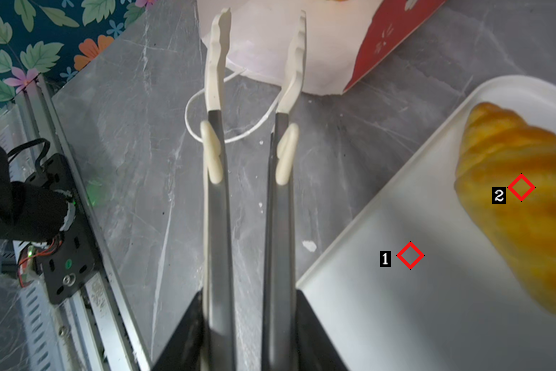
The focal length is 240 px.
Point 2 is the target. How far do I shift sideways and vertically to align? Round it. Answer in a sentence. It needs 19 centimetres to the right and 0 centimetres up.
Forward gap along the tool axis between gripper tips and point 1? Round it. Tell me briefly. 9 centimetres along the approach axis.
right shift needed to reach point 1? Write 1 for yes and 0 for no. 1
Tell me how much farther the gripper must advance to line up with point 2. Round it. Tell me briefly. Something like 8 centimetres.
